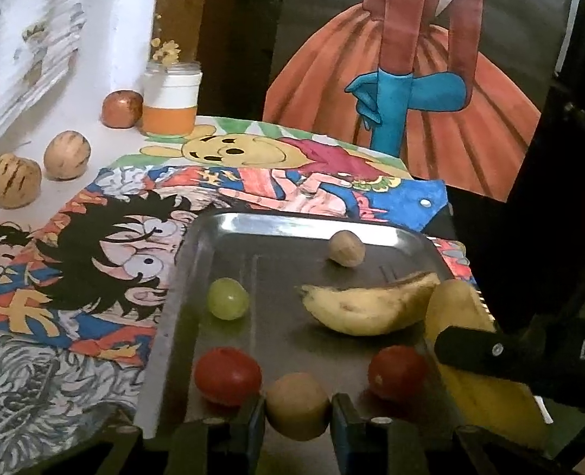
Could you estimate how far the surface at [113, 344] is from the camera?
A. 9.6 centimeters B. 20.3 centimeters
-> B
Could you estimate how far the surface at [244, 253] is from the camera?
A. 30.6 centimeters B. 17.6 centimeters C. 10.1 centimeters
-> A
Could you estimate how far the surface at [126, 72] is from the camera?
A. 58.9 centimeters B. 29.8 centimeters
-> A
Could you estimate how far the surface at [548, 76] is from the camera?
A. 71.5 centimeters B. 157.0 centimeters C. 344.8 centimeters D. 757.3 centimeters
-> A
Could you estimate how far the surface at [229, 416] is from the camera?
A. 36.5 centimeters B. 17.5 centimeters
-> B
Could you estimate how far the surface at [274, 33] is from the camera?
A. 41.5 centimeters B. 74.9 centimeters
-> B
